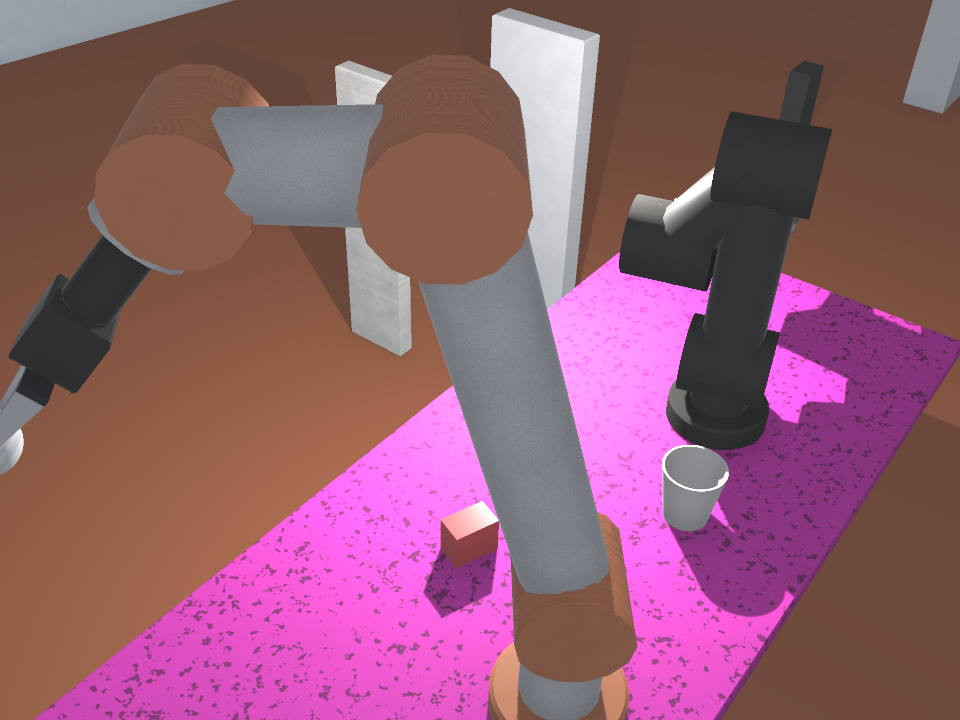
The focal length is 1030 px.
Relative to the camera, the block seen at (469, 534) sits at a depth of 1.18 metres.
In the comparison between the surface at (629, 671) and the cup seen at (693, 474), the closer to the camera is the surface at (629, 671).
The distance from the camera to the surface at (788, 362) minus the distance to the surface at (78, 316) comes out to 0.75 metres.
Of the surface at (731, 262) and the surface at (30, 619), the one with the larger depth is the surface at (30, 619).
Going straight from the block seen at (469, 534) to the cup seen at (693, 474) covers 0.30 metres.
From where the picture was taken, the surface at (755, 435) is about 1.37 metres away.
Relative to the camera, the surface at (746, 378) sits at a depth of 1.30 metres.
